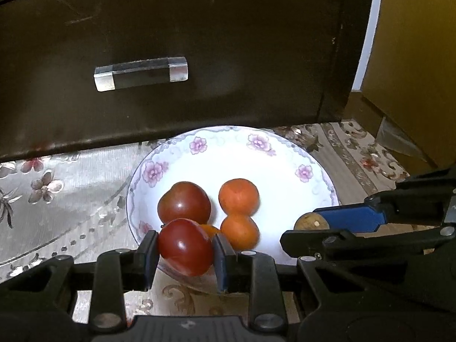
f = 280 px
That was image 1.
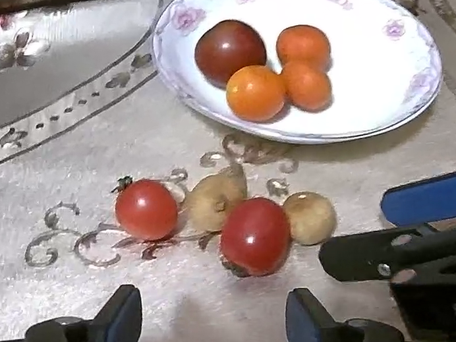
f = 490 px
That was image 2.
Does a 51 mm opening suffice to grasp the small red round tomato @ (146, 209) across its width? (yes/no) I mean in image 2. yes
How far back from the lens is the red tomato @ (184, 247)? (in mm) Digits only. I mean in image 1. 140
